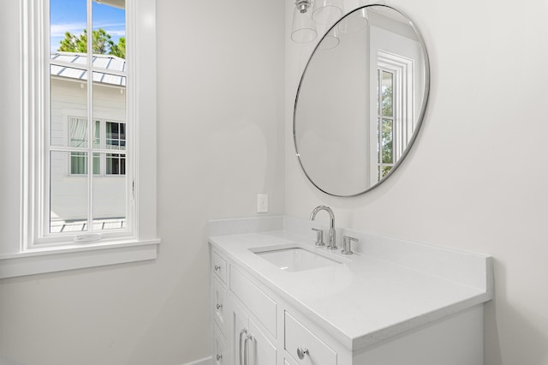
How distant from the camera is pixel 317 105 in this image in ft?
5.57

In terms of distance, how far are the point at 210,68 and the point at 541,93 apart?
1580 millimetres

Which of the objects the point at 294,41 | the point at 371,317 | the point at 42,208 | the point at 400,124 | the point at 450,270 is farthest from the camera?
the point at 294,41

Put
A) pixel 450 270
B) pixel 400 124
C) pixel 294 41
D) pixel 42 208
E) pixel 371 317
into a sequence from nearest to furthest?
pixel 371 317
pixel 450 270
pixel 400 124
pixel 42 208
pixel 294 41

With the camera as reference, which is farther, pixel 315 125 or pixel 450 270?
pixel 315 125

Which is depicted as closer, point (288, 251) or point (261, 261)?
point (261, 261)

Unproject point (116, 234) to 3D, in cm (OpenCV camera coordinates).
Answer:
(-88, 29, 159)

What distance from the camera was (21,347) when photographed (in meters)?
1.34

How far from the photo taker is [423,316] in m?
0.77

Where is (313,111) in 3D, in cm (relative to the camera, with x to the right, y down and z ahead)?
(24, -43, 172)

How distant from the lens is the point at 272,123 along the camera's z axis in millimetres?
1969

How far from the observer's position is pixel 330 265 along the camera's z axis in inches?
53.6

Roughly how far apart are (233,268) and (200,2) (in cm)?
159

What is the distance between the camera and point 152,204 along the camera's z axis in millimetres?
1603

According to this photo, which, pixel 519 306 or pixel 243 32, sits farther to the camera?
pixel 243 32

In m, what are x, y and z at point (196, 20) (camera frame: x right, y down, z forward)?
(-0.47, -0.99, 1.73)

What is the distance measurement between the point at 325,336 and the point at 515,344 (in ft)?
2.07

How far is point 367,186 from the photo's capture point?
134cm

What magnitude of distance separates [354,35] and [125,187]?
1.50m

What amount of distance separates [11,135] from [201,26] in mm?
1157

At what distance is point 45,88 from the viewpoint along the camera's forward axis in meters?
1.45

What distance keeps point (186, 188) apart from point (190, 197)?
0.19 ft

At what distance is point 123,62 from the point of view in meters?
1.64
